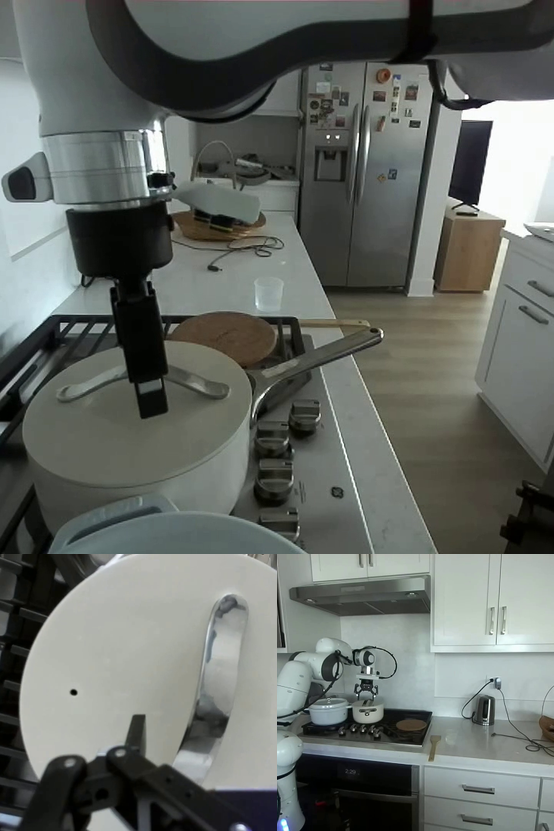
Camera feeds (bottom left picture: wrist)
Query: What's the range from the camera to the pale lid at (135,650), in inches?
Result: 6.3 in
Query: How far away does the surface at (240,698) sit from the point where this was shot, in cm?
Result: 17.0 cm
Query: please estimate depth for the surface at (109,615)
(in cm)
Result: 15.6 cm
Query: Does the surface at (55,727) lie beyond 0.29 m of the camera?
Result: Nope
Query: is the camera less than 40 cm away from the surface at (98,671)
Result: Yep
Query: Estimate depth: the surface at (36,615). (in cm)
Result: 26.6 cm
